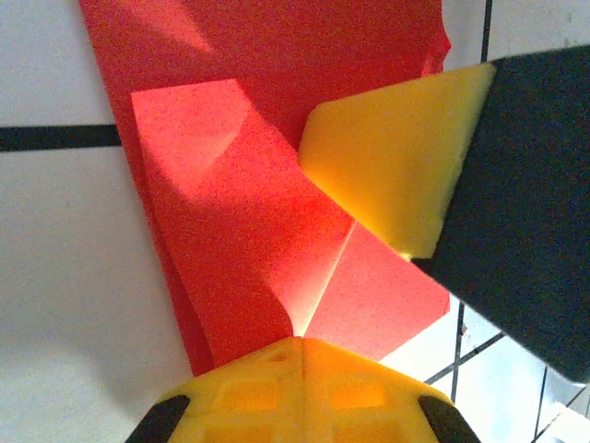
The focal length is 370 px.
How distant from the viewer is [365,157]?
0.229 ft

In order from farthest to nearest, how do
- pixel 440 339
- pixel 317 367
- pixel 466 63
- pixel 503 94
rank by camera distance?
pixel 440 339 → pixel 466 63 → pixel 317 367 → pixel 503 94

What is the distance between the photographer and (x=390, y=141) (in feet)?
0.216

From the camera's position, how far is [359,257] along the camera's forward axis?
0.108m

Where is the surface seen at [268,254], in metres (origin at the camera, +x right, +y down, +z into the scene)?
(-0.006, 0.007, 0.088)

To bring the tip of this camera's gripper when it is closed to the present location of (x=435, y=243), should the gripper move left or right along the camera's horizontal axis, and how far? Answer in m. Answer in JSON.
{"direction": "right", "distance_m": 0.022}

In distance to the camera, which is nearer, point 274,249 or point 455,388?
point 274,249

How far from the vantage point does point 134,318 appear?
0.244 feet

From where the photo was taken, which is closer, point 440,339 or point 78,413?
point 78,413

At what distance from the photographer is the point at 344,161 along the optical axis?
2.91 inches

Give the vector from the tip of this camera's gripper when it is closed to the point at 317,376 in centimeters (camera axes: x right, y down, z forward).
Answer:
(0.3, -0.4, -2.3)

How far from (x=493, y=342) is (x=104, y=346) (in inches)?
6.63

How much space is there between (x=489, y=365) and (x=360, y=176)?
0.153m

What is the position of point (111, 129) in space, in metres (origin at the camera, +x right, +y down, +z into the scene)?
(-0.033, -0.017, 0.065)

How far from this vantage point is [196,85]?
0.072m

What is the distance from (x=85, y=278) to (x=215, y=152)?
1.37 inches

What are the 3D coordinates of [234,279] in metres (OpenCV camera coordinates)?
(-0.014, 0.013, 0.084)

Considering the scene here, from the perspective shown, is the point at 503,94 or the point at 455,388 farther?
the point at 455,388

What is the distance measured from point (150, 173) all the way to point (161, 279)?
0.072 ft

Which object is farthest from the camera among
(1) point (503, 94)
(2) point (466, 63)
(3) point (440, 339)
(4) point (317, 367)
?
(3) point (440, 339)

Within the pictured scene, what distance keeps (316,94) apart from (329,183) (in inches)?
0.98

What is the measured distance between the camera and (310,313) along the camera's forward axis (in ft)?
0.328

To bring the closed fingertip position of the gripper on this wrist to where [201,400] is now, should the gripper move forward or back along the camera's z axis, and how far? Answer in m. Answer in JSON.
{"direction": "back", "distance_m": 0.031}

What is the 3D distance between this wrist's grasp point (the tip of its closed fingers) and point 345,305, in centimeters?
2.2

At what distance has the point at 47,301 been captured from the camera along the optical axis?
0.213ft

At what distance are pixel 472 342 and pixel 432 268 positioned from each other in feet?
0.396

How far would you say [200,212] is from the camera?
7.7 centimetres
